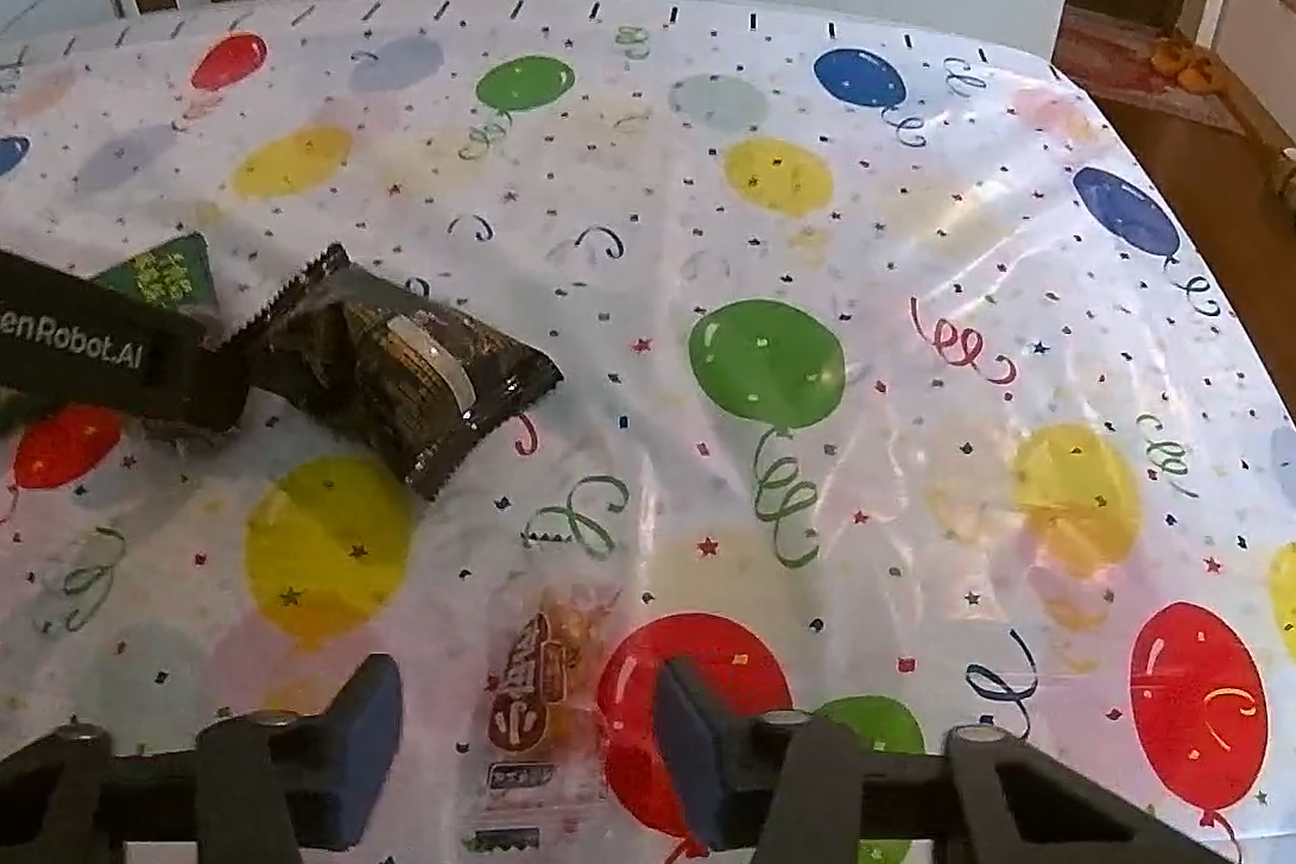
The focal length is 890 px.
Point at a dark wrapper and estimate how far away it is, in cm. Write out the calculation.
Location: (394, 371)
Opposite edges: (346, 434), (435, 301)
Apparent span = sqrt((435 - 346)^2 + (434 - 301)^2) = 160 px
Real span ≈ 4.0 cm
Depth = focal length * real span / apparent span = 890 * 4.0 / 160 = 22.2 cm
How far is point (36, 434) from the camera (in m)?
0.24
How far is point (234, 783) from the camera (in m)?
0.08
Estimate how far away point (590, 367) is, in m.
0.24
